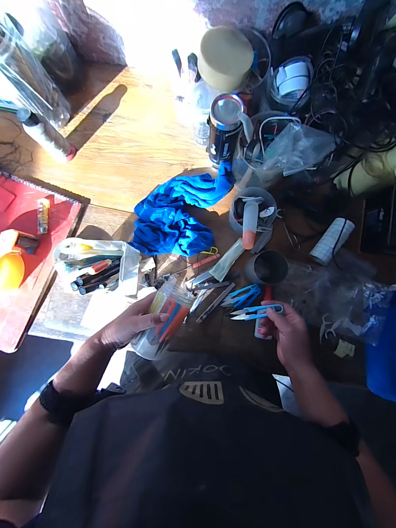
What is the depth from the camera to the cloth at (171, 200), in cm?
50.1
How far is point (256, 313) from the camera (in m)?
0.397
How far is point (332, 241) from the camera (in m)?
0.451
